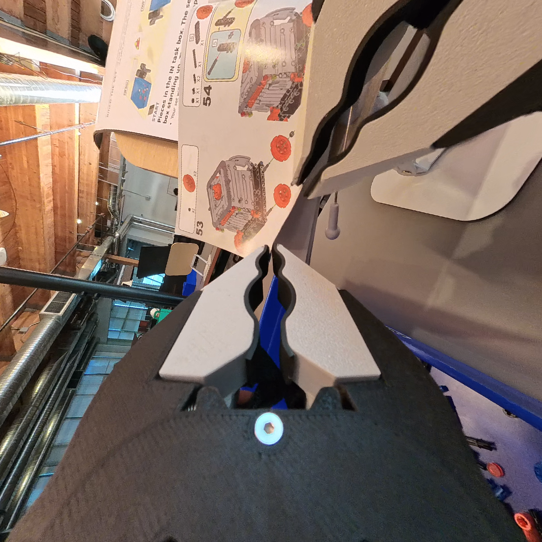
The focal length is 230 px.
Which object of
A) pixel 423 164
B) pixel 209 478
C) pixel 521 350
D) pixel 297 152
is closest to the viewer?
pixel 209 478

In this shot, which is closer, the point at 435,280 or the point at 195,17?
the point at 195,17

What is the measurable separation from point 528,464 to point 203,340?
23.6 centimetres

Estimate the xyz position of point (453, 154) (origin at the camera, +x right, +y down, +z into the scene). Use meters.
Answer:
(0.192, -0.123, 0.240)

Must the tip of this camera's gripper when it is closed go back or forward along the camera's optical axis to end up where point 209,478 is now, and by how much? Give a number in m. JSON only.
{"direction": "back", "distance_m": 0.109}

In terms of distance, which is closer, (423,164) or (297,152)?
(297,152)

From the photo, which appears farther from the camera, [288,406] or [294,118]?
[288,406]

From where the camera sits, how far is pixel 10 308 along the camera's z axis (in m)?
3.766

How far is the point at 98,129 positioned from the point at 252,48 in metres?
0.201

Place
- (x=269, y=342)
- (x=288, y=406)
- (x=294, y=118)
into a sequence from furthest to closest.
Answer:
(x=269, y=342) > (x=288, y=406) > (x=294, y=118)

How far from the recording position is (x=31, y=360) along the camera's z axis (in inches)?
149.75

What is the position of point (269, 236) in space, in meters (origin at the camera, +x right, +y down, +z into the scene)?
(-0.001, -0.025, 0.164)

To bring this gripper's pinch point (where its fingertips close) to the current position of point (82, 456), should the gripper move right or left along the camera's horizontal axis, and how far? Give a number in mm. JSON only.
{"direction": "left", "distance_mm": 40}

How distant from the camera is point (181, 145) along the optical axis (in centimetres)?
18.5

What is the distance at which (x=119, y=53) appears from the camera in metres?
0.220

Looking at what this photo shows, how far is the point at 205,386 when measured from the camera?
6.2 centimetres

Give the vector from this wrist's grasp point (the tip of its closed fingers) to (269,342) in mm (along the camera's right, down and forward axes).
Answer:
(-2, 124, 194)

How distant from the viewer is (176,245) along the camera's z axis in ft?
6.156

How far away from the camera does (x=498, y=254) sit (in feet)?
0.633

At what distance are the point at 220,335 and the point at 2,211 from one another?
16.508 feet

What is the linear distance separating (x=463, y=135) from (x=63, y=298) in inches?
251.94

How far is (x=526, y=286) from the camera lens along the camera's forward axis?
0.174 m

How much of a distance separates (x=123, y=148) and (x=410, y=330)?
34.6 cm

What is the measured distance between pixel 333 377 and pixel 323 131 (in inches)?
3.87

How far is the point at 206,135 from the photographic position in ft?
0.564

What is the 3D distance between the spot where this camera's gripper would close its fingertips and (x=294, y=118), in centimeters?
8.1

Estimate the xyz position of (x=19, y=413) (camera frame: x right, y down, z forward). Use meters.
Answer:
(-4.603, 2.618, 4.164)
